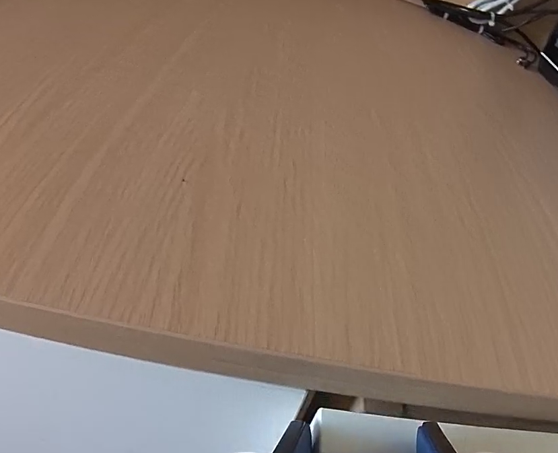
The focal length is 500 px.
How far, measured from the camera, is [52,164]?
19.6 cm

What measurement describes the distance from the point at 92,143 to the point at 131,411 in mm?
116

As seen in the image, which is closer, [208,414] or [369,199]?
[208,414]

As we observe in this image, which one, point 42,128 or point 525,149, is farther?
point 525,149

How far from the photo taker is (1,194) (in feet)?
0.581

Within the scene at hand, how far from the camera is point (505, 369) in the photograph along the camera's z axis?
0.167m

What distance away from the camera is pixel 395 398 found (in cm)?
15.5

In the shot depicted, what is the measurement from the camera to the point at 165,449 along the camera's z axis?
0.167 meters

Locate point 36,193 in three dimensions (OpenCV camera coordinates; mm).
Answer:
(-95, -16, 181)

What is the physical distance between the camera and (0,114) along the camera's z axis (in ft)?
0.710

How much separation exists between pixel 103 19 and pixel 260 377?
28.4cm

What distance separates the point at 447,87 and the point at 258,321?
28.7 cm

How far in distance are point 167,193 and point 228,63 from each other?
136 mm

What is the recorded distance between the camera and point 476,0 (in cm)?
54.9

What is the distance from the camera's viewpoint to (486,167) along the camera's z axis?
0.285 m

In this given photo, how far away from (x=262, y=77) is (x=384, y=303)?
172mm

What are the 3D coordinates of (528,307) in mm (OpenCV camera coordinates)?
(107, 33, 197)

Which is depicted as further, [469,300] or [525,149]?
[525,149]

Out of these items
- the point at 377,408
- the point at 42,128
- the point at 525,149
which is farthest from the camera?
the point at 525,149

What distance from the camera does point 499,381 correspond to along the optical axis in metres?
0.162

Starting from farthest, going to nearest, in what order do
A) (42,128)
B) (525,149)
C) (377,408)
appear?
(525,149) → (42,128) → (377,408)

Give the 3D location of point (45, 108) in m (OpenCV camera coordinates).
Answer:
(-0.115, -0.061, 0.225)

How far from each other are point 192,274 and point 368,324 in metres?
0.063
